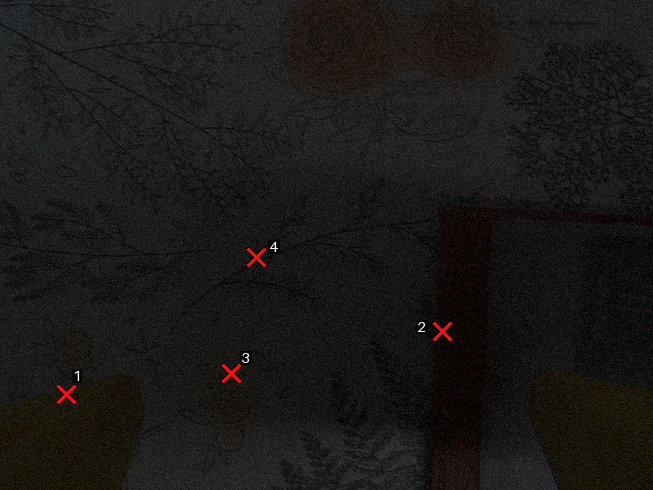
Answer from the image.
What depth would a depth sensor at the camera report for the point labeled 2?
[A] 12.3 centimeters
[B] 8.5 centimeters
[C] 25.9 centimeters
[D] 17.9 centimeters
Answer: [A] 12.3 centimeters
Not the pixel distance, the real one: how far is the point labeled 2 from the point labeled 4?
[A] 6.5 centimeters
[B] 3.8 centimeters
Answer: [A] 6.5 centimeters
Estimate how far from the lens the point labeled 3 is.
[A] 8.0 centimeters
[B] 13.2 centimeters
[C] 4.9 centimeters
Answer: [B] 13.2 centimeters
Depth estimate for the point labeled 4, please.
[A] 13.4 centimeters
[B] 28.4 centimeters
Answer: [A] 13.4 centimeters
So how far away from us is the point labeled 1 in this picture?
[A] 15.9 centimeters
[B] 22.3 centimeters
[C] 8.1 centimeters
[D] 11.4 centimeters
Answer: [C] 8.1 centimeters
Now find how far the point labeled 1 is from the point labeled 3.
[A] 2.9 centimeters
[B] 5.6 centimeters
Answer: [B] 5.6 centimeters
